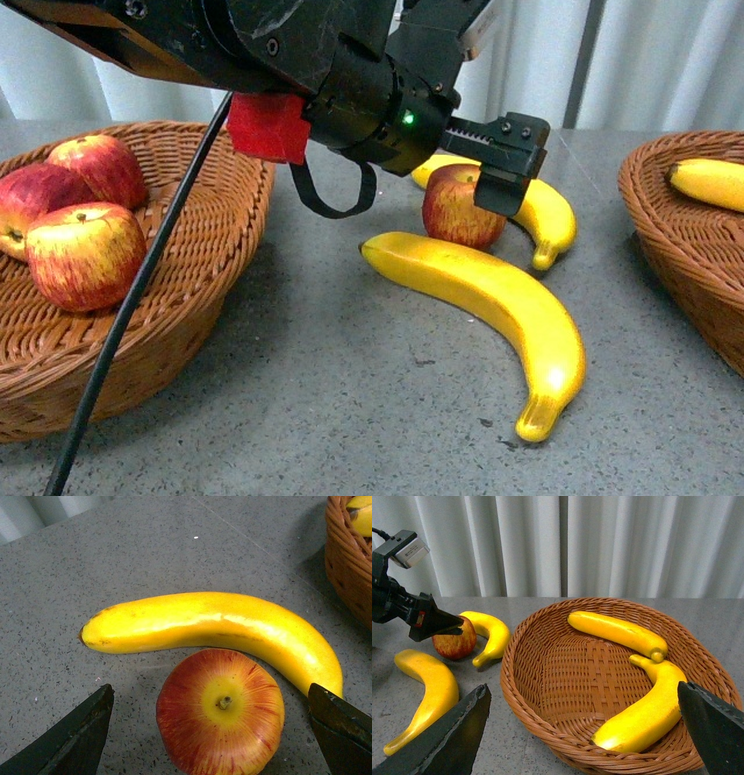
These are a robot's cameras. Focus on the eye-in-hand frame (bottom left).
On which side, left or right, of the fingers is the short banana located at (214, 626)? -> right
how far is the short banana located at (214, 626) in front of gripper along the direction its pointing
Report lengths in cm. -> 6.8
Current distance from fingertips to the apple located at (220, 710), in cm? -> 1.5
